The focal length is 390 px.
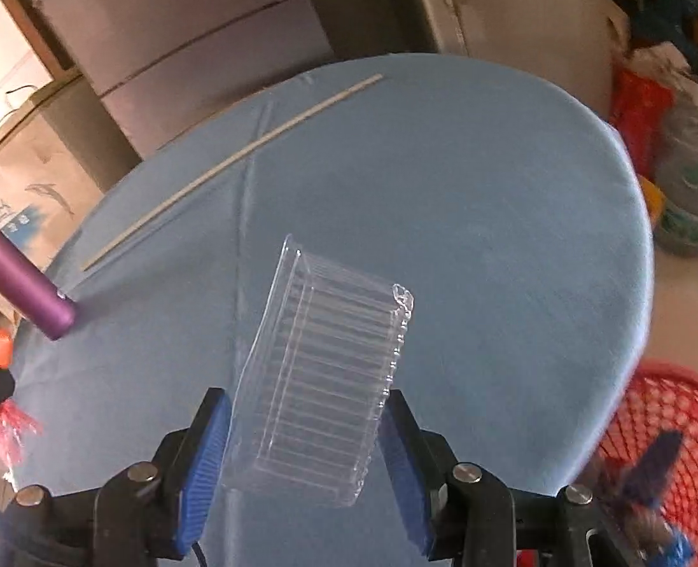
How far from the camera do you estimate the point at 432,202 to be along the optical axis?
0.348 meters

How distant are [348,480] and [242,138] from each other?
1.915 feet

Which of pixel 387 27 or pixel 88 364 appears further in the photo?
pixel 387 27

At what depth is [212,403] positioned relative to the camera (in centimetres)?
10.4

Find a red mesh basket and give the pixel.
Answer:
(686, 482)

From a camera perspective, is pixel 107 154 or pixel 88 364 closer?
pixel 88 364

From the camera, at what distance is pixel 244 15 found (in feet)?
2.232

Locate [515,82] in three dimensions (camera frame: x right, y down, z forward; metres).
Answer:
(0.241, -0.277, 0.459)

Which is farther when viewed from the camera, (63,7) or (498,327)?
(63,7)

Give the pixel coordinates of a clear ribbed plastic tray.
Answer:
(325,380)

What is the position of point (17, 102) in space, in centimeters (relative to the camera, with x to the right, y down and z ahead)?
(-139.8, -81.6, 109.5)

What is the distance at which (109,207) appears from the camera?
2.077ft

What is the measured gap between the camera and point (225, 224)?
43.4cm

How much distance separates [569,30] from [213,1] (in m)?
0.860

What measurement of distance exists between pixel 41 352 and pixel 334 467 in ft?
1.592

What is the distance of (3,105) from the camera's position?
1.075 meters

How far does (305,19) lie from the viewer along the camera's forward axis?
2.322ft

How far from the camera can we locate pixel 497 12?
704 mm

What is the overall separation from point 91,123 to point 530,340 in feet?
4.333
